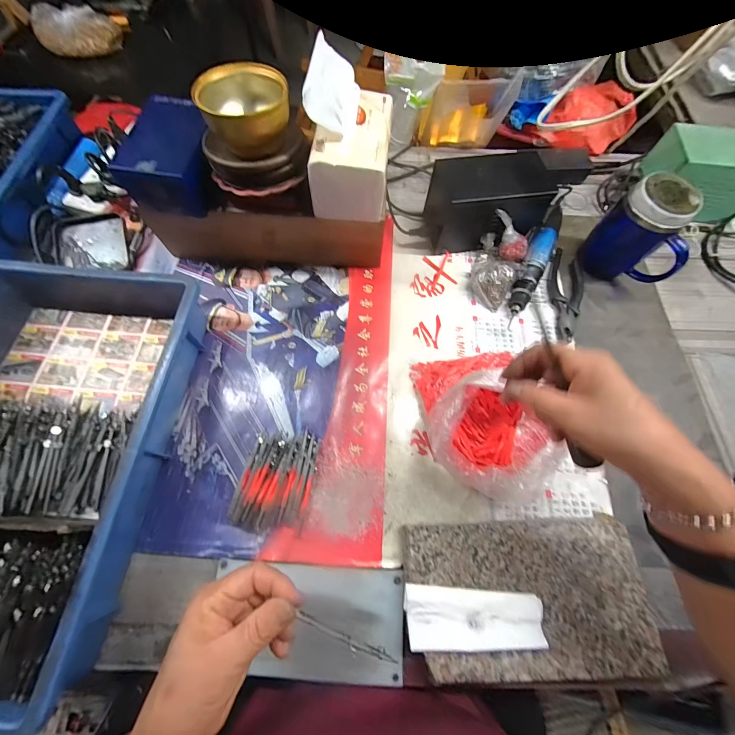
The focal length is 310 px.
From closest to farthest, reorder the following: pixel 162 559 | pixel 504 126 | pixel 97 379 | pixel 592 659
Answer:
pixel 592 659 → pixel 162 559 → pixel 97 379 → pixel 504 126

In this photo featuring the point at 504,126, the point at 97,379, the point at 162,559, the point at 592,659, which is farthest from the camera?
the point at 504,126

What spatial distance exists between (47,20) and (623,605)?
172.1cm

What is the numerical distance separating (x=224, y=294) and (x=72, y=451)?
269 millimetres

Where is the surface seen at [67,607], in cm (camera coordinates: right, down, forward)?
(-25.2, 20.2, 26.0)

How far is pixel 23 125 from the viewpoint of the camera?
50.0 centimetres

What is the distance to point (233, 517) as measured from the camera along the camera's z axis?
355 mm

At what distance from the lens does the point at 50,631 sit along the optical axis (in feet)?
0.843

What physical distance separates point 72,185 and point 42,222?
76mm

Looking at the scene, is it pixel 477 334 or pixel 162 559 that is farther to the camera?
pixel 477 334

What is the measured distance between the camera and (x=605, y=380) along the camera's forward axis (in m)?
0.219

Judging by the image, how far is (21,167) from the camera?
0.455 m

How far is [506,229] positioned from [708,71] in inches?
26.22

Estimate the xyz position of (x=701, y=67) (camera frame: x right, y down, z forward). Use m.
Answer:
(0.696, -0.626, 0.644)

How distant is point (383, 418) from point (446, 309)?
19.7cm

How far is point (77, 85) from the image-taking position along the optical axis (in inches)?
35.49

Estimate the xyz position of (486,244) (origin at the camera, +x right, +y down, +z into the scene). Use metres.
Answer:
(0.190, -0.197, 0.494)

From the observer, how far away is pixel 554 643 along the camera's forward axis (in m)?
0.301

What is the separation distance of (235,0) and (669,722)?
2.543 meters

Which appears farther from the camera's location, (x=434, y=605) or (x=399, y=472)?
(x=399, y=472)

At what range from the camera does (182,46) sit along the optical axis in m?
1.052

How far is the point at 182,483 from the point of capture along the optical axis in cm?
37.0

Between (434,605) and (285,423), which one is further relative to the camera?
(285,423)
